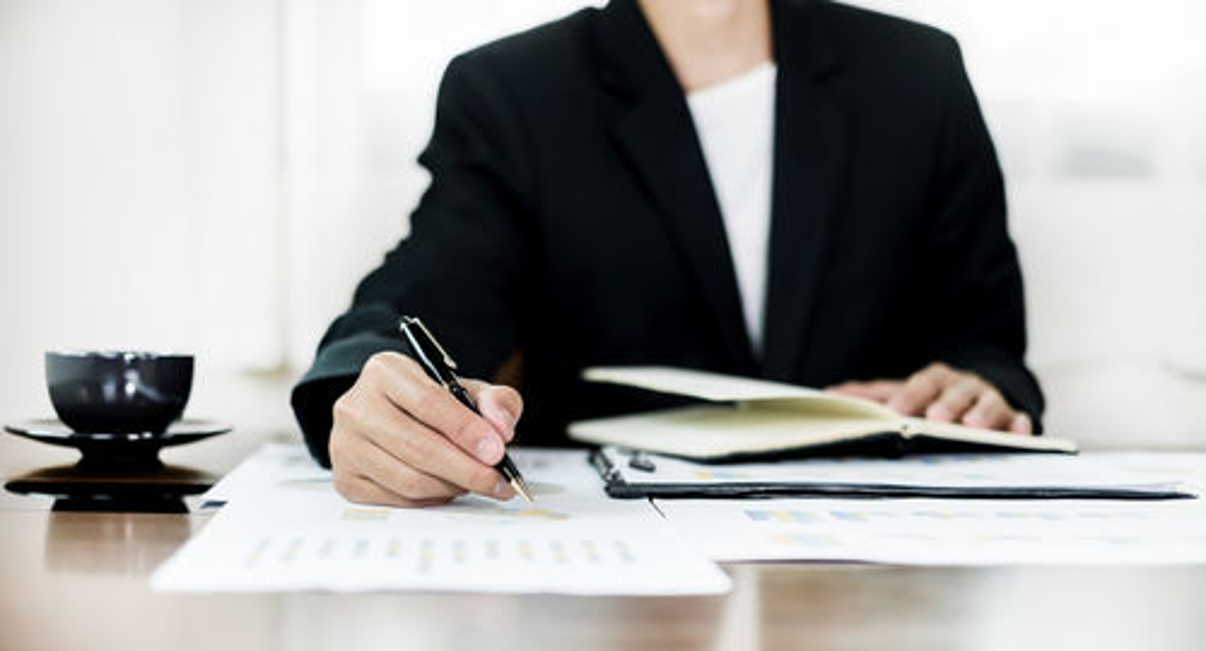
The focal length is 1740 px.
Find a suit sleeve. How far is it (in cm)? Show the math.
Pixel: (437, 254)
Endpoints: (326, 461), (505, 95)
Apparent size = sqrt((505 - 326)**2 + (461 - 95)**2) = 407 px
Real size ~ 31.8 cm
Distance from the camera = focal length * real size / apparent size = 1740 * 31.8 / 407 = 136.0 cm
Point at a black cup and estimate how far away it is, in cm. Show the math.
Pixel: (119, 389)
Endpoints: (47, 384), (189, 389)
Apparent size = sqrt((189 - 47)**2 + (389 - 384)**2) = 142 px
Real size ~ 8.4 cm
Distance from the camera = focal length * real size / apparent size = 1740 * 8.4 / 142 = 102.9 cm
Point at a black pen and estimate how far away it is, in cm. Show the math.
Pixel: (454, 386)
Endpoints: (404, 317), (534, 502)
Apparent size = sqrt((534 - 404)**2 + (502 - 317)**2) = 226 px
Real size ~ 11.7 cm
Distance from the camera = focal length * real size / apparent size = 1740 * 11.7 / 226 = 90.1 cm
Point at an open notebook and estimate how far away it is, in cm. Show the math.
Pixel: (773, 420)
Endpoints: (570, 425), (1072, 444)
Apparent size = sqrt((1072 - 570)**2 + (444 - 425)**2) = 502 px
Real size ~ 30.1 cm
Distance from the camera = focal length * real size / apparent size = 1740 * 30.1 / 502 = 104.3 cm
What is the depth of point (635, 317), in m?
1.374
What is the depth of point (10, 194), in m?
1.574
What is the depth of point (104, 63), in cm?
157.4
